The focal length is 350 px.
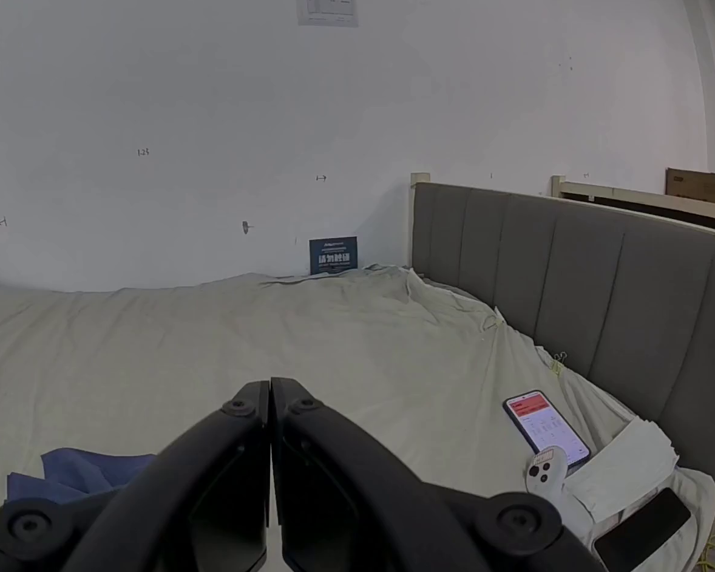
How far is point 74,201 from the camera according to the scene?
2.872 ft

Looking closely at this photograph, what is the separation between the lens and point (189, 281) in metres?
1.101

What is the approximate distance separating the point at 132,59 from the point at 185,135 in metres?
0.341

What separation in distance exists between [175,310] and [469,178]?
117.5cm

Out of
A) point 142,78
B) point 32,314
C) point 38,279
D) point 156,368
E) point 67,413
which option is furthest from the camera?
point 38,279

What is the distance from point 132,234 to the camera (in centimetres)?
98.5

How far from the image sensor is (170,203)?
99.7 cm

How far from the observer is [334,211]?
1190 millimetres

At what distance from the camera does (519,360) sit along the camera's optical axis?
60.9cm

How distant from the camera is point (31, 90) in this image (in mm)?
677

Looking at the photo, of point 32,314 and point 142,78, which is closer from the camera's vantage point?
point 32,314

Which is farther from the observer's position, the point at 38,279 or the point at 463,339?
the point at 38,279

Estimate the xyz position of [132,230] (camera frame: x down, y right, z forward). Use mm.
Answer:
(-173, -754, 981)

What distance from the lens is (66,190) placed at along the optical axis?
85.2 cm

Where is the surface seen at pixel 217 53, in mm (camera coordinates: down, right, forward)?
(-762, -429, 883)

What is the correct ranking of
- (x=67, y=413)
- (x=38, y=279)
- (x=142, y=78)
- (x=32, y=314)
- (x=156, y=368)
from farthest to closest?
(x=38, y=279) → (x=142, y=78) → (x=32, y=314) → (x=156, y=368) → (x=67, y=413)

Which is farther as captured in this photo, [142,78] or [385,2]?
[385,2]

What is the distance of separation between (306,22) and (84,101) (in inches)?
32.79

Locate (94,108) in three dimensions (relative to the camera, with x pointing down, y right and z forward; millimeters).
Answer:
(-580, -857, 799)

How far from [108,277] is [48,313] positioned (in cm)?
31.4

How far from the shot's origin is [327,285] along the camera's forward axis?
107.6 centimetres

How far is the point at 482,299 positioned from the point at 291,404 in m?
0.810

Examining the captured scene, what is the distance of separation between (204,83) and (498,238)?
991 millimetres
